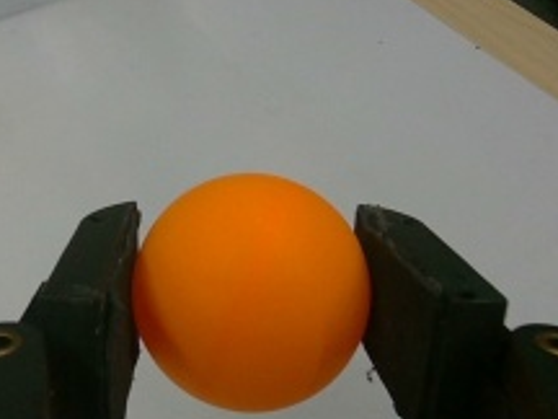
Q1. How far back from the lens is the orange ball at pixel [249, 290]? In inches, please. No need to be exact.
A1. ~3 in

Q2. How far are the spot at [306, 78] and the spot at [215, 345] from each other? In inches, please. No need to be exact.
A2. ~10 in

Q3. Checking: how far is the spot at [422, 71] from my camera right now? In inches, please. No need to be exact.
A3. ~13 in

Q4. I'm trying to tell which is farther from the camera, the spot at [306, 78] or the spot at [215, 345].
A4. the spot at [306, 78]

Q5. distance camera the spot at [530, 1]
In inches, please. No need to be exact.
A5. ~62 in

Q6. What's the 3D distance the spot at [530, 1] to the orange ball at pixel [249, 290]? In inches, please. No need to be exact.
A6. ~68 in

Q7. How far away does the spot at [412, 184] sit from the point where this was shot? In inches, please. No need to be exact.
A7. ~11 in

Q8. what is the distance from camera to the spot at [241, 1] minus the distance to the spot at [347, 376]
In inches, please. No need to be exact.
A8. ~5 in

